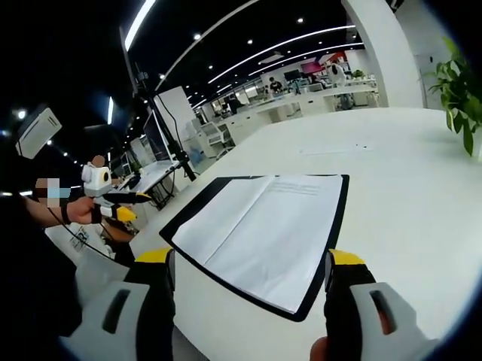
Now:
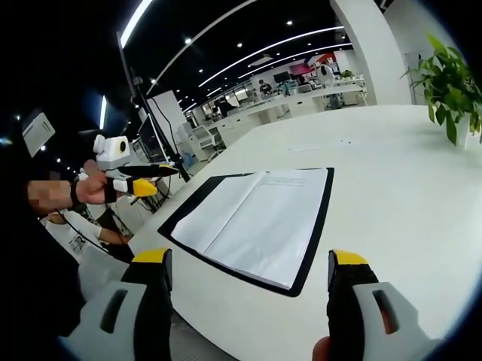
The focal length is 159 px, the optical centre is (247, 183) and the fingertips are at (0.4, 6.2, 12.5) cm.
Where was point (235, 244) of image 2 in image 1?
[239, 258]
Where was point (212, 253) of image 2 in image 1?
[213, 266]
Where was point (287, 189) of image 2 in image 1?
[298, 198]
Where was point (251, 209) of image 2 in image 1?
[259, 218]
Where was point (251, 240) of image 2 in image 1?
[256, 255]
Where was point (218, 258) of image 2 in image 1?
[219, 272]
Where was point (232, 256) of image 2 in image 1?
[235, 272]
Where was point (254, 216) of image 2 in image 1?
[261, 227]
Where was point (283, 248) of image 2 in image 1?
[291, 268]
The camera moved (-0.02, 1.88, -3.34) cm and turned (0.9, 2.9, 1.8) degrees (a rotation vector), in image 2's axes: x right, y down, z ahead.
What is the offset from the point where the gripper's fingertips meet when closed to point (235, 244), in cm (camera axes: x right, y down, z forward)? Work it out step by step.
Same point in image 1: (239, 258)
Lens distortion: too large to triangulate
Depth ≈ 28.0 cm
Right of the camera ≈ -2.2 cm
Down from the camera ≈ 11.3 cm
From the fingertips = (right, down, depth) - fingertips = (-2.2, 11.3, 28.0) - (0.4, 6.2, 12.5) = (-2.6, 5.1, 15.5) cm
If I closed now, would that point be between the fingertips? no
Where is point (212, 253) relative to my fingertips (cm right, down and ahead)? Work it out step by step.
Same point in image 1: (213, 266)
Lens distortion: too large to triangulate
Depth ≈ 28.2 cm
Right of the camera ≈ -6.8 cm
Down from the camera ≈ 13.6 cm
From the fingertips = (right, down, depth) - fingertips = (-6.8, 13.6, 28.2) - (0.4, 6.2, 12.5) = (-7.2, 7.4, 15.7) cm
If I closed now, would that point be between the fingertips? no
